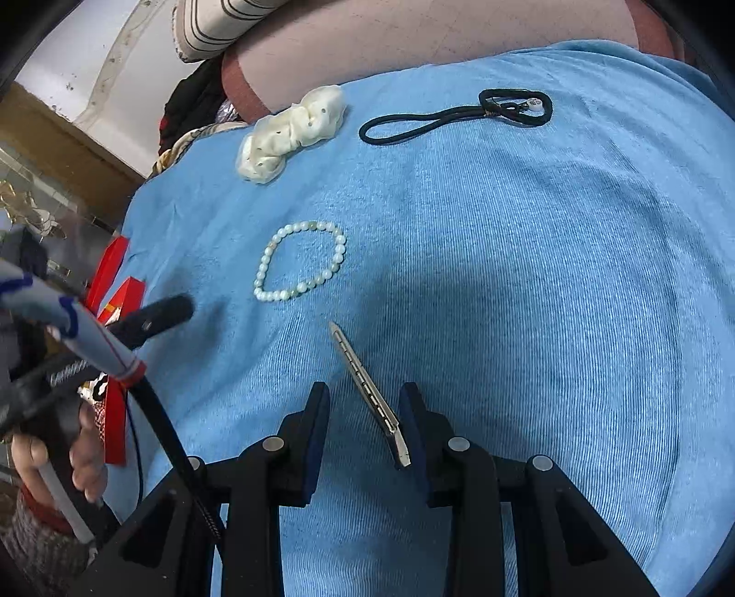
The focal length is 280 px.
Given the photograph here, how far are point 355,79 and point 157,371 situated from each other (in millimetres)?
458

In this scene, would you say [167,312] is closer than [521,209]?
No

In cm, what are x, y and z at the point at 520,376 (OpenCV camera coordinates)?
(6.3, 2.4, 9.9)

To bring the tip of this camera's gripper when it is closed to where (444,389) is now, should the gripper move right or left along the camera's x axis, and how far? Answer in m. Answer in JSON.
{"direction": "right", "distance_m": 0.033}

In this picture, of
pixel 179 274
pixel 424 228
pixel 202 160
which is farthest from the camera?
pixel 202 160

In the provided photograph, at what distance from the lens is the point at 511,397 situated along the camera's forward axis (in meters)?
0.098

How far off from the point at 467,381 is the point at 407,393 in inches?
1.04

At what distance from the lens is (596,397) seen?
79mm

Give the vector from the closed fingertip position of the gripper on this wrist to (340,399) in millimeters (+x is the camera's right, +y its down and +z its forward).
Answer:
(-12, 3, 2)

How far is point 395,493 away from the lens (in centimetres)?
10.3

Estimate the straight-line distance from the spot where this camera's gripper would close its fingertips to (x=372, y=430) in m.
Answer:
0.018

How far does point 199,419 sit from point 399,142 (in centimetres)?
24.7

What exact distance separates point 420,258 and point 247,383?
4.86 inches

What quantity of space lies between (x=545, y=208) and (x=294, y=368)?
0.158m

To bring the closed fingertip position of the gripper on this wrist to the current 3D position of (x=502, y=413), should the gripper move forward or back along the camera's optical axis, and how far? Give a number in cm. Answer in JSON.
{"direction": "back", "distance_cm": 3.2}

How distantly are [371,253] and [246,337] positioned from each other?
0.315 ft

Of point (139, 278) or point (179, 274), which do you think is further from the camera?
point (139, 278)

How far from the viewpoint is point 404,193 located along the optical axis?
0.517ft

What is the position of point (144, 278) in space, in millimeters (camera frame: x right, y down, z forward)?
(-331, -57, 331)

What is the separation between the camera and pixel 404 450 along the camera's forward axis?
10.5 centimetres

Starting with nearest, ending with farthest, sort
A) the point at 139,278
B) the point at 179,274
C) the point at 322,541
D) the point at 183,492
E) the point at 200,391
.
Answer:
1. the point at 183,492
2. the point at 322,541
3. the point at 200,391
4. the point at 179,274
5. the point at 139,278

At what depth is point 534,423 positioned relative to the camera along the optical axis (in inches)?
3.52

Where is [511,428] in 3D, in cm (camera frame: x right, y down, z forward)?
(5.8, 4.4, 9.3)

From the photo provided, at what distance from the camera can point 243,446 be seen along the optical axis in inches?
5.73

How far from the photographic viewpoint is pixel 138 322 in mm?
129

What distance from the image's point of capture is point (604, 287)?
0.089 meters

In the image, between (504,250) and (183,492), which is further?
(504,250)
